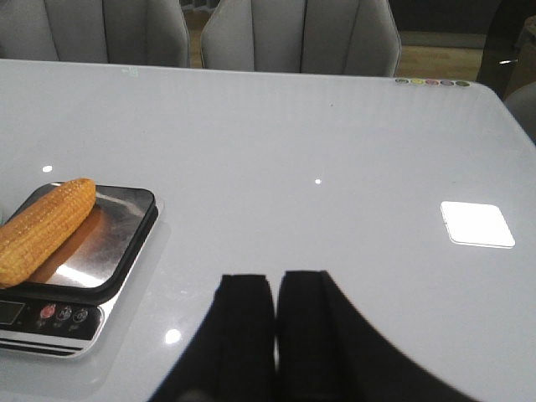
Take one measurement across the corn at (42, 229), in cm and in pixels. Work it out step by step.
Physical size ≈ 4.4 cm
Opposite edges: (23, 211), (59, 246)
Size in the image = √((59 - 23)² + (246 - 211)²) = 50 px
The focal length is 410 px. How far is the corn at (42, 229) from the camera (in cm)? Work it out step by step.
Distance = focal length · physical size / size in the image = 410 · 4.4 / 50 = 36.1 cm
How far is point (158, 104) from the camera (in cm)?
72.3
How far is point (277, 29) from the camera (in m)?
1.091
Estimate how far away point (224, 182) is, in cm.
54.4
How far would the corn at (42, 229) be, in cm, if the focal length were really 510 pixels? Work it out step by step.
Distance = focal length · physical size / size in the image = 510 · 4.4 / 50 = 44.9 cm
